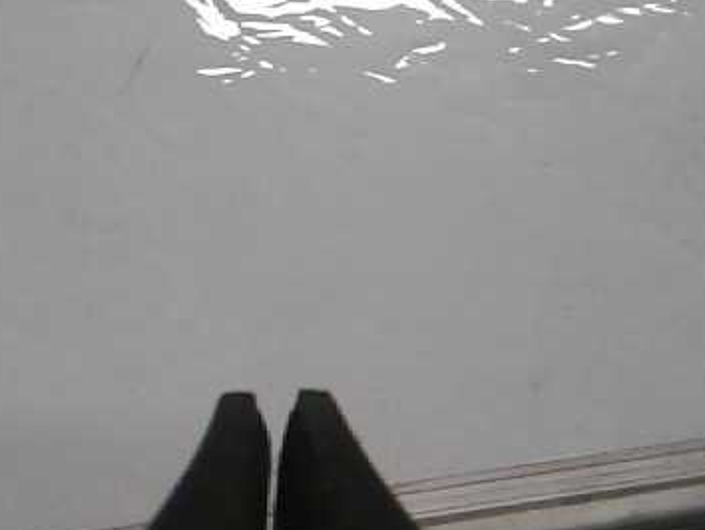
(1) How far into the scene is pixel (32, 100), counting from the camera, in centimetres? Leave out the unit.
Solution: 25.7
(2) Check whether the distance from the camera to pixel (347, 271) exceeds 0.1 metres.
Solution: Yes
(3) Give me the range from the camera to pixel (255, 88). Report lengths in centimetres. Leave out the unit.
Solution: 26.6
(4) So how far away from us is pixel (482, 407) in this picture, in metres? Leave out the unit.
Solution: 0.252
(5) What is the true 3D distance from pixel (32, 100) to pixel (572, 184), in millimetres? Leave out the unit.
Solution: 147
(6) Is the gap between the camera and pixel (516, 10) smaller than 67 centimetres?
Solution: Yes
